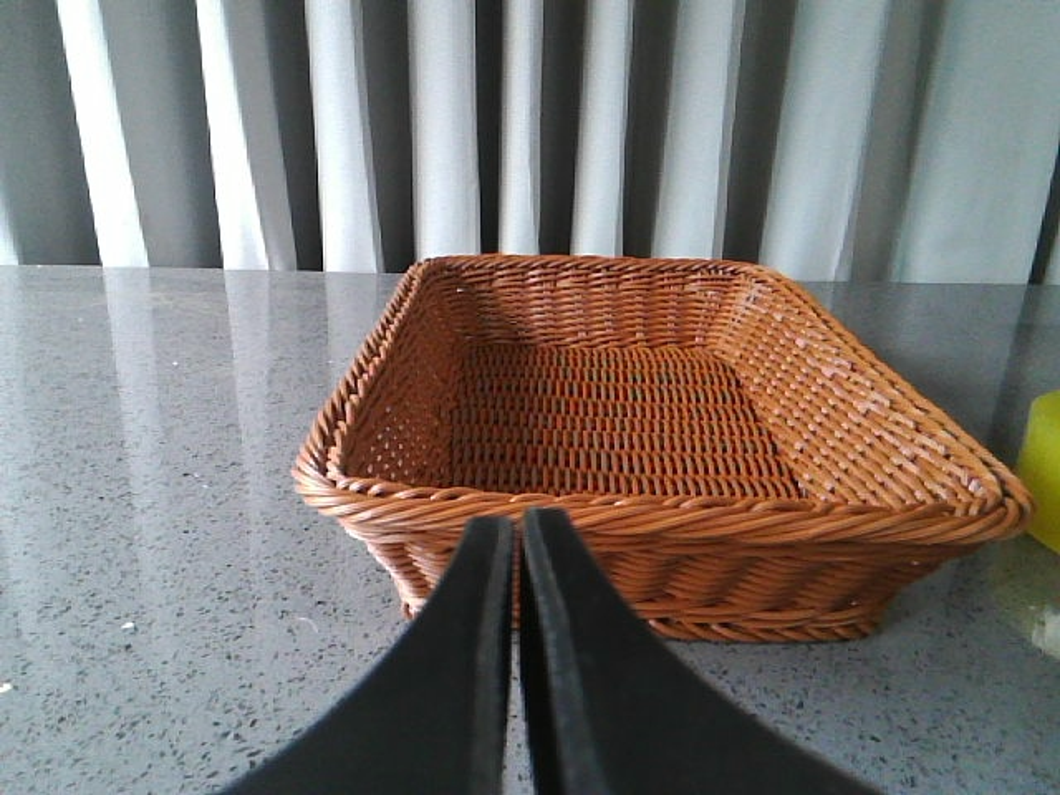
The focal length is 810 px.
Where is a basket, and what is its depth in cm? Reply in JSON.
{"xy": [752, 476], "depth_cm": 38.8}
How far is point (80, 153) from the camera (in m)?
0.771
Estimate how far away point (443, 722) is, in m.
0.065
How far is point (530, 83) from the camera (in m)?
0.731
